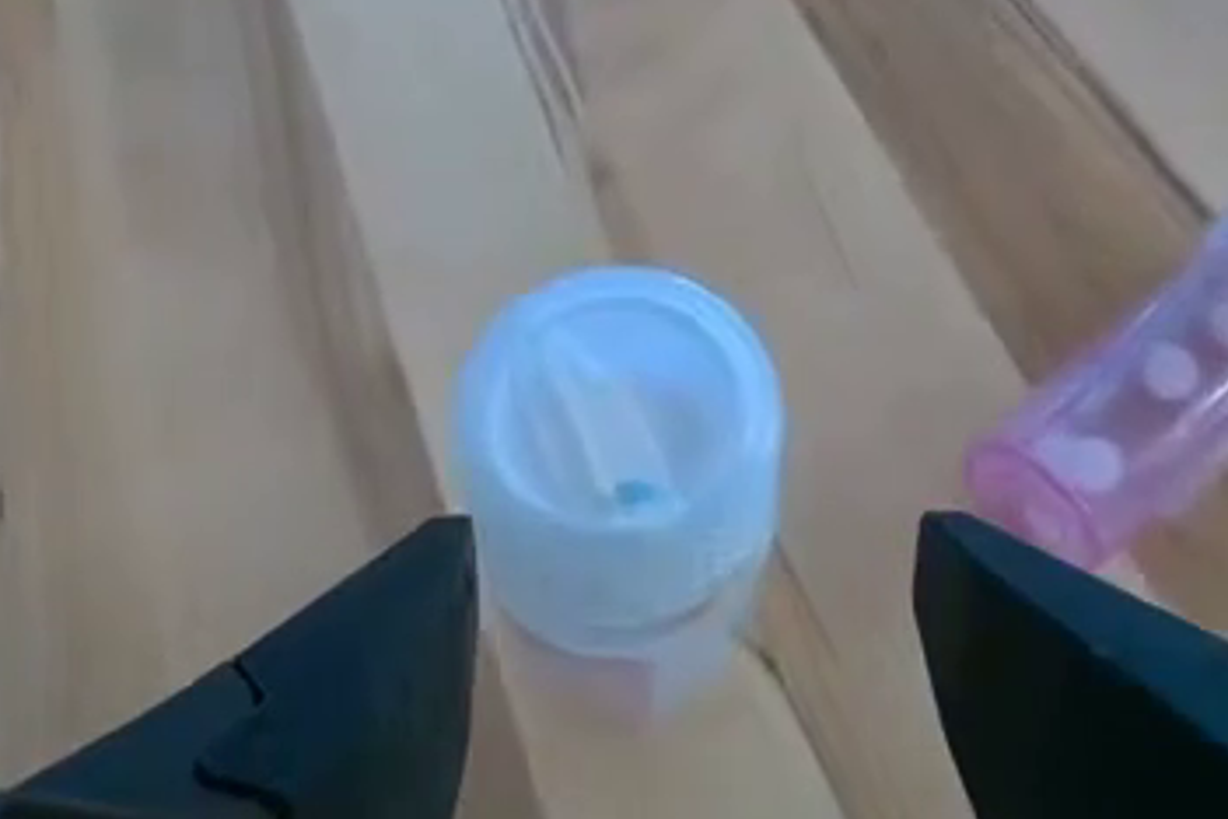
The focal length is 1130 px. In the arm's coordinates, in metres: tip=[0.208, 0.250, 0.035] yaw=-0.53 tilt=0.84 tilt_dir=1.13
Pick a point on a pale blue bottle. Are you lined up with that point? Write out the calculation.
Pale blue bottle: pixel (617, 453)
Going straight down, the gripper lands at: (713, 558)
Offset right in the image ≈ -0.008 m
Offset up in the image ≈ 0.007 m
Image right, in the arm's axes = (cos(yaw), sin(yaw)) = (cos(-0.53), sin(-0.53)) = (0.863, -0.506)
Image up, in the arm's axes = (-sin(yaw), cos(yaw)) = (0.506, 0.863)
Move = offset right * image right + offset up * image up = -0.008 * (0.863, -0.506) + 0.007 * (0.506, 0.863) = (-0.003, 0.010) m
Goal = tip + move = (0.208, 0.250) + (-0.003, 0.010) = (0.205, 0.260) m
Distance to move = sqrt((-0.003)^2 + 0.010^2) = 0.010 m
Lined up (within 0.02 m)? 0.010 < 0.02, so yes
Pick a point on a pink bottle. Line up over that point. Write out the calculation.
Pink bottle: pixel (1187, 379)
Going straight down, the gripper lands at: (713, 558)
Offset right in the image ≈ 0.065 m
Offset up in the image ≈ 0.034 m
Image right, in the arm's axes = (cos(yaw), sin(yaw)) = (cos(-0.53), sin(-0.53)) = (0.863, -0.506)
Image up, in the arm's axes = (-sin(yaw), cos(yaw)) = (0.506, 0.863)
Move = offset right * image right + offset up * image up = 0.065 * (0.863, -0.506) + 0.034 * (0.506, 0.863) = (0.073, -0.004) m
Goal = tip + move = (0.208, 0.250) + (0.073, -0.004) = (0.281, 0.246) m
Distance to move = sqrt(0.073^2 + (-0.004)^2) = 0.073 m
Lined up before moving (within 0.02 m)? 0.073 >= 0.02, so no
